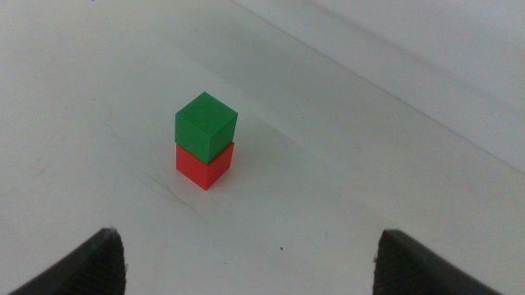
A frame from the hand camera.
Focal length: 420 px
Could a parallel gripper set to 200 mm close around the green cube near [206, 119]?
yes
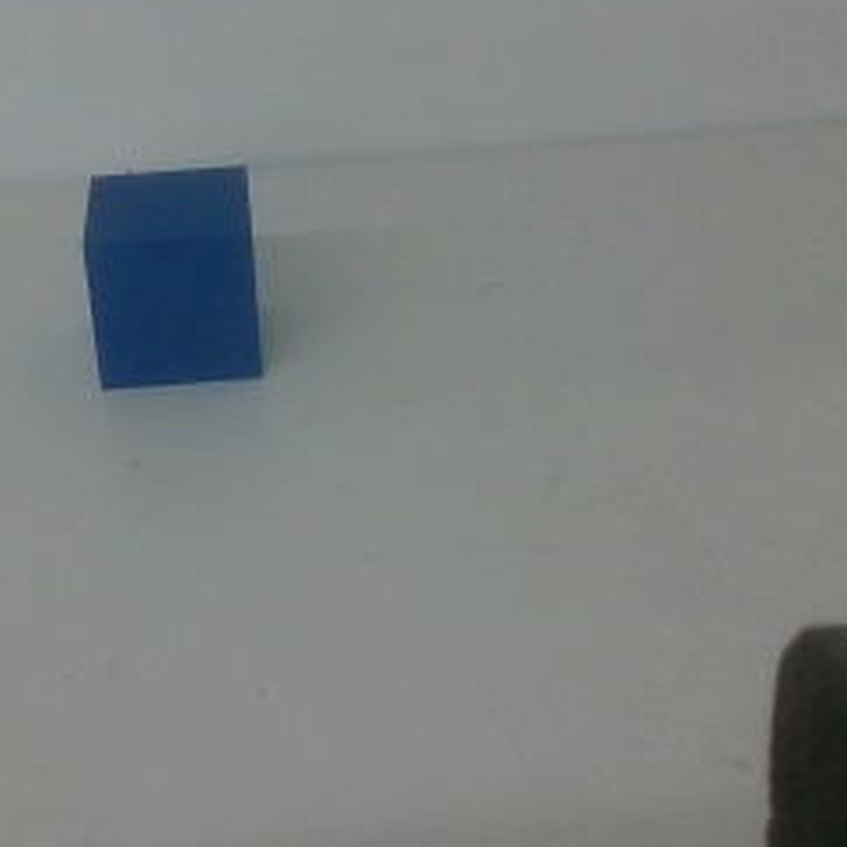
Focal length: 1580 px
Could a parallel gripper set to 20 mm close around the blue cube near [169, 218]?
no
